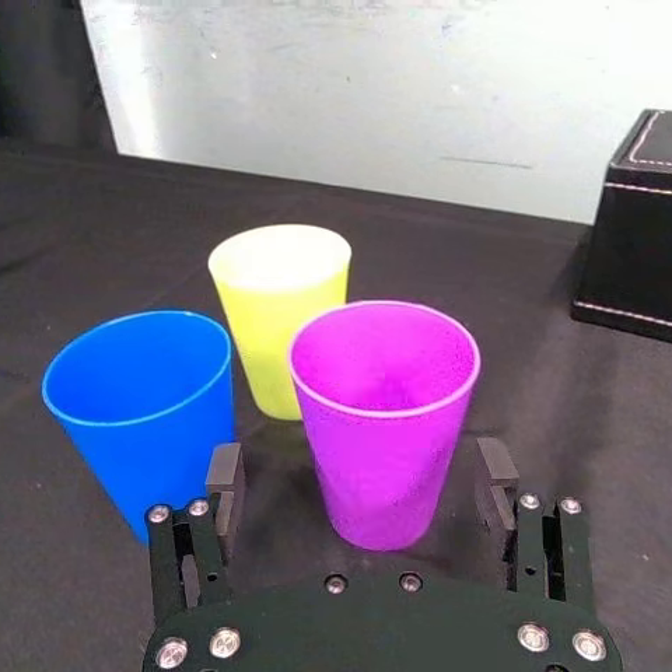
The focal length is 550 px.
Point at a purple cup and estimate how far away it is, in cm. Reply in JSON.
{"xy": [385, 419], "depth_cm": 15.9}
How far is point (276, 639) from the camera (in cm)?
11.2
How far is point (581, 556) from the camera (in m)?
0.14
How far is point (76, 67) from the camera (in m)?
0.85
